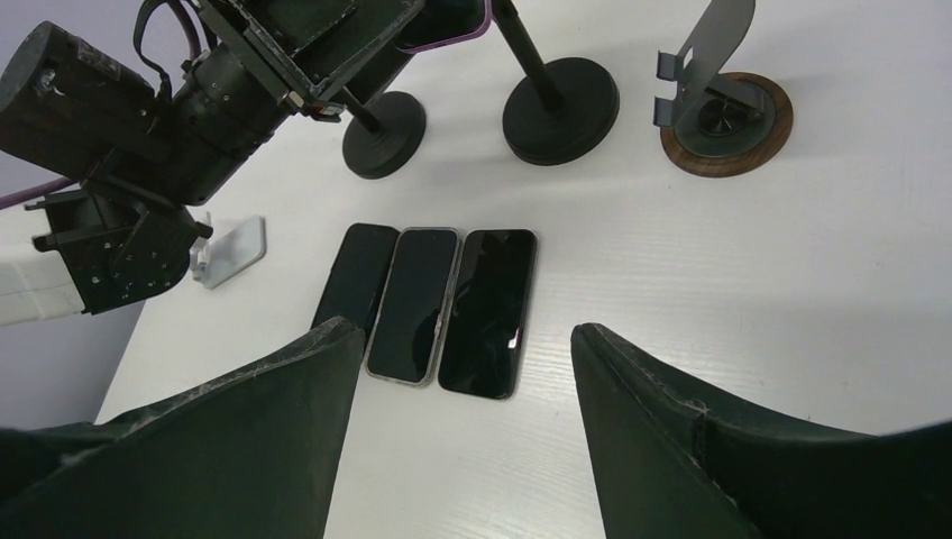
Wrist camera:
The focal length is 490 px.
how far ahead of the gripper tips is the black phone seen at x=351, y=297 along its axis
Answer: Estimated 21.3 cm.
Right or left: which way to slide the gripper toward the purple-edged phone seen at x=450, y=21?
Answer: Left, that's it.
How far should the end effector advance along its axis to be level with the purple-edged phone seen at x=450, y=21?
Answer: Estimated 23.0 cm.
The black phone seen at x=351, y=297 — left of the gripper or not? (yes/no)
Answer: yes
